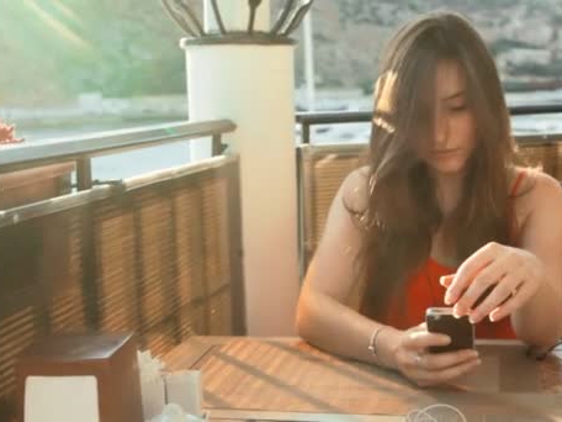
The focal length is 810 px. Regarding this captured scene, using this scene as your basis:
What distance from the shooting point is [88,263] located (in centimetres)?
141

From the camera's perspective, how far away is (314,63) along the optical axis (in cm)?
445

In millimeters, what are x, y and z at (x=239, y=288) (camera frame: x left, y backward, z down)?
(116, -2296, 217)

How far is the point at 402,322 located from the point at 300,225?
0.85 m

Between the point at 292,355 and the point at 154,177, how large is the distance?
523 mm

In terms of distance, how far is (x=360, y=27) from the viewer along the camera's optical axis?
442 centimetres

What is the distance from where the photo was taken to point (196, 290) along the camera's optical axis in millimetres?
1985

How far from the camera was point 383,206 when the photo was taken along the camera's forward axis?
1703 mm

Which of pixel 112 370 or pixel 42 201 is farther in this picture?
pixel 42 201

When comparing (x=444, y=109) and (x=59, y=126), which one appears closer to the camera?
(x=444, y=109)

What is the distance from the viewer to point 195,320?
197 cm

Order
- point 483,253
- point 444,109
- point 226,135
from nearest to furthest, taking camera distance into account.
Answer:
point 483,253
point 444,109
point 226,135

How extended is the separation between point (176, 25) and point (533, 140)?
126 centimetres

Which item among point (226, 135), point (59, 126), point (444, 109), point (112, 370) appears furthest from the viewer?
point (59, 126)

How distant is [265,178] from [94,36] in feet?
4.65

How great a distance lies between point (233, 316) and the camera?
226cm

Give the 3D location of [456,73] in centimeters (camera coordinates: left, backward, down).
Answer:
(-34, -157, -27)

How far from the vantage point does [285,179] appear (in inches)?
93.9

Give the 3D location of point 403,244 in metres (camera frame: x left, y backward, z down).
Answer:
(-0.25, -1.66, 0.07)

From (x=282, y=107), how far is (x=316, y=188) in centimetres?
29

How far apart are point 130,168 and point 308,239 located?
76cm

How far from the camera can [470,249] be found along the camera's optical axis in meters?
1.66

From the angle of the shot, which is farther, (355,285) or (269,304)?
(269,304)
